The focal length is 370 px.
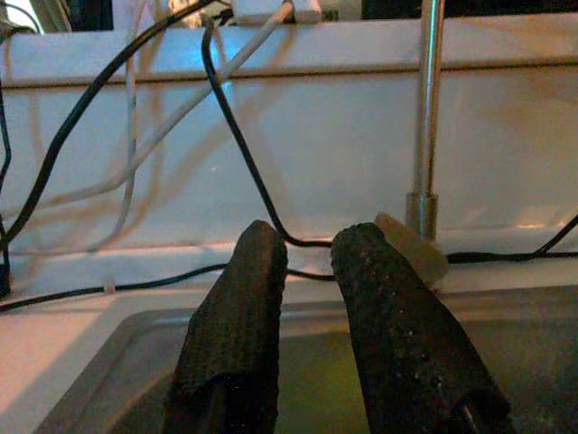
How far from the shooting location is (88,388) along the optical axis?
0.23m

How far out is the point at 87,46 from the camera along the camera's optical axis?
301 millimetres

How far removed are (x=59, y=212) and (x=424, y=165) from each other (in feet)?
1.12

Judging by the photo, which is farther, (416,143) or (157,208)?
(157,208)

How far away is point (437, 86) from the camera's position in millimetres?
290

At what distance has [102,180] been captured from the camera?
336 mm

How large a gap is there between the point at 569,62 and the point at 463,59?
0.340 ft

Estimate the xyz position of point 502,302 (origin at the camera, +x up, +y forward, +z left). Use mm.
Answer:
(-82, 313, -187)

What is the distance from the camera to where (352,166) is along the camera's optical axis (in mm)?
341

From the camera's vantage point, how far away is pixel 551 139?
0.36m

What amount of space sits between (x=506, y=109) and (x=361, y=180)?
0.15 metres

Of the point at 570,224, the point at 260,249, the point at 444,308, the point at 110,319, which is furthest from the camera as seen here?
the point at 570,224

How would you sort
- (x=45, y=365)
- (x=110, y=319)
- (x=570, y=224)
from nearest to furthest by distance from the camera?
(x=45, y=365), (x=110, y=319), (x=570, y=224)

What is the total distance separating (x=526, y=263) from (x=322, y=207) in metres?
0.23

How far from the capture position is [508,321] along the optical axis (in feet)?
0.97

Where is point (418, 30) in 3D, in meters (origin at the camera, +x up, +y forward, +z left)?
(0.149, 0.304, -0.110)

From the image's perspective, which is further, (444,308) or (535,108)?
(535,108)

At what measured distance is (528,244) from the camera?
379 millimetres

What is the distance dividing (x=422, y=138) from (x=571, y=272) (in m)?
0.21

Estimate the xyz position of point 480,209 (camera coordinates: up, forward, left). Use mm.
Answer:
(-1, 376, -200)

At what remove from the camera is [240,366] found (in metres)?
0.06

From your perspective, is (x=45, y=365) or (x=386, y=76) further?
(x=386, y=76)

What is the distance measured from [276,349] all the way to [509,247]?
391 millimetres
